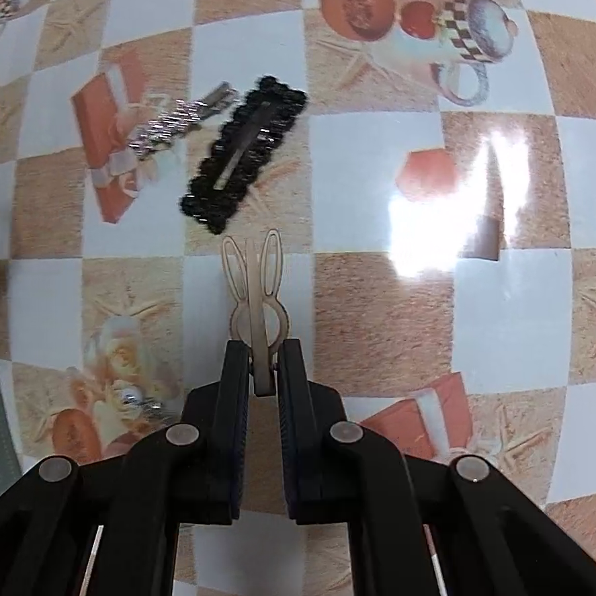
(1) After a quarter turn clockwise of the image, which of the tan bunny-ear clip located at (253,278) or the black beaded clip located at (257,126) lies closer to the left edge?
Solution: The tan bunny-ear clip
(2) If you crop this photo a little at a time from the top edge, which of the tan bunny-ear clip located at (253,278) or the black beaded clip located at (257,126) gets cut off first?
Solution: The black beaded clip
